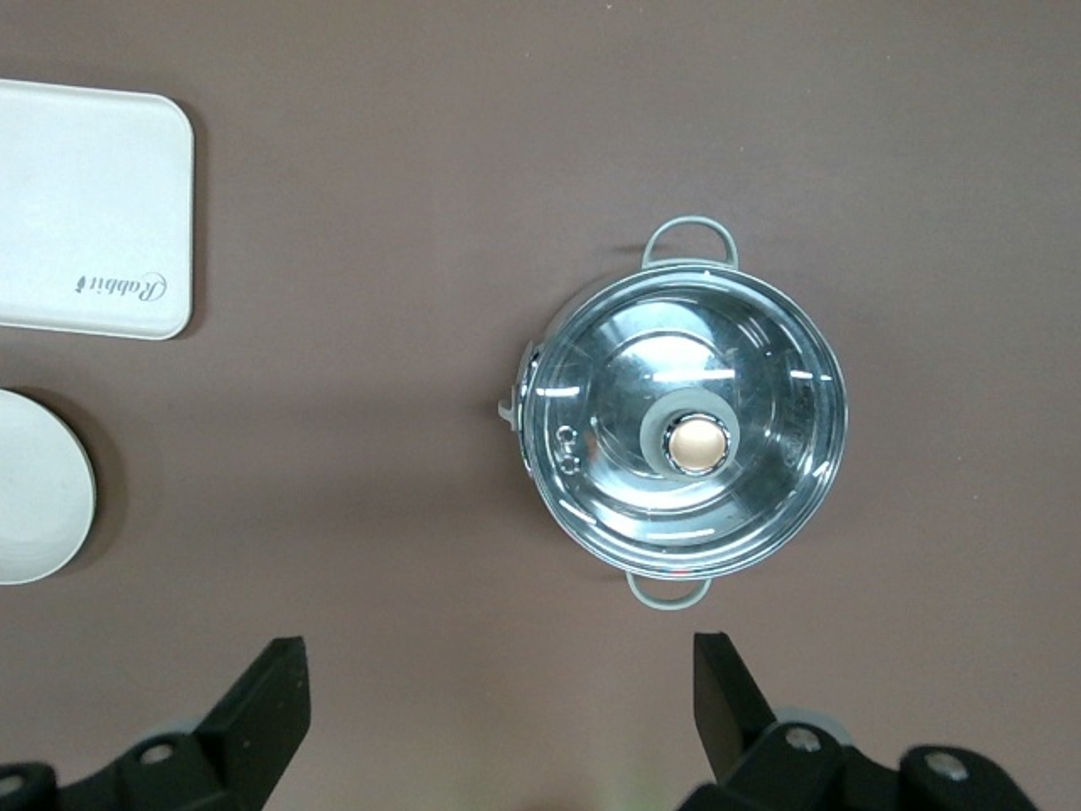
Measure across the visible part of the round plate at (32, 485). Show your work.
Physical size ≈ 16.6 cm
Edges: (48, 409), (48, 575)
Size in pixels = 575 - 409 = 166 px
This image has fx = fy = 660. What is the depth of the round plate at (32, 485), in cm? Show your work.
Depth = focal length · physical size / size in pixels = 660 · 16.6 / 166 = 66.0 cm
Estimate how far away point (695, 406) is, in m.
0.437
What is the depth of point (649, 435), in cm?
45.2
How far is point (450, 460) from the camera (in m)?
0.629
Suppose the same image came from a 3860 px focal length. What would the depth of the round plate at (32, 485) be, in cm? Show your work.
Depth = focal length · physical size / size in pixels = 3860 · 16.6 / 166 = 386.0 cm
